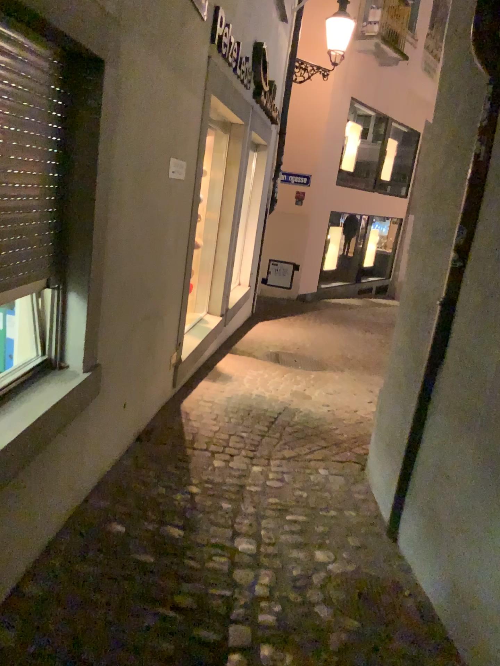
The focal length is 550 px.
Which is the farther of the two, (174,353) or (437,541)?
(174,353)

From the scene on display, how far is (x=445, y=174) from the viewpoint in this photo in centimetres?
247

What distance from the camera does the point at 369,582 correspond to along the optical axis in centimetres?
220

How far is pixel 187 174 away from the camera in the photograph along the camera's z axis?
3.43m

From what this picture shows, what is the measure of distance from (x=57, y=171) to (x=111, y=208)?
0.38 meters

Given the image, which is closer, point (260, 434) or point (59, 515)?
point (59, 515)

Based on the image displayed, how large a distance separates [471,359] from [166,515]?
1.48m

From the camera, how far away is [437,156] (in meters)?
2.54

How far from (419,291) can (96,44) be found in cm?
176

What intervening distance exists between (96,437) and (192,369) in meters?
2.27

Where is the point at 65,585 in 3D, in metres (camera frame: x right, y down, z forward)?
(-0.64, 0.90, 1.92)

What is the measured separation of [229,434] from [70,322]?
1729 mm

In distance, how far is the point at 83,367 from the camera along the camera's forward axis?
2211mm

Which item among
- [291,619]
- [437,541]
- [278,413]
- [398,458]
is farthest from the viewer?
[278,413]

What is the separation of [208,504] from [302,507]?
48 centimetres

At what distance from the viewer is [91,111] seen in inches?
76.1

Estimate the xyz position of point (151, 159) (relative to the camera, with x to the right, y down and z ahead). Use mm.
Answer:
(-470, -802, 2646)

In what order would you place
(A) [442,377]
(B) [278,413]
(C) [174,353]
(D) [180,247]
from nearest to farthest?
(A) [442,377], (D) [180,247], (C) [174,353], (B) [278,413]

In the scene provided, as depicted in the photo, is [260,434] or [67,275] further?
[260,434]

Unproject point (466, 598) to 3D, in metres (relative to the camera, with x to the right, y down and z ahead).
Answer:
(0.73, 0.92, 1.85)

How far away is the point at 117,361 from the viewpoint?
2607 millimetres

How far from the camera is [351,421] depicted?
417 cm

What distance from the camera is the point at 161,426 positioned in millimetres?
3551
